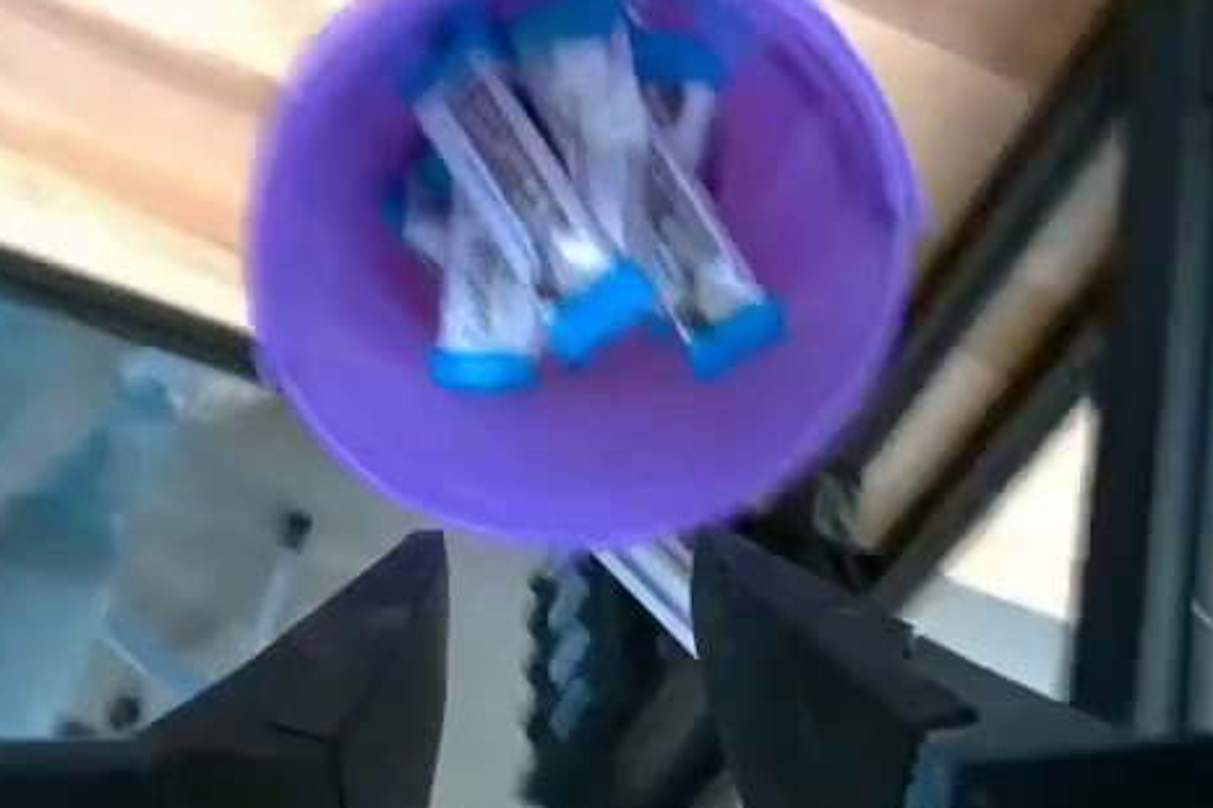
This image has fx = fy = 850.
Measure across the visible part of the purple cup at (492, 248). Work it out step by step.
Actual size ~ 14.6 cm
Edges: (251, 248), (911, 248)
Size in pixels = 911 - 251 = 660 px
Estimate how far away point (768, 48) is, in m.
0.200
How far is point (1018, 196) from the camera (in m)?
0.274
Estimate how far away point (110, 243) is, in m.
0.315
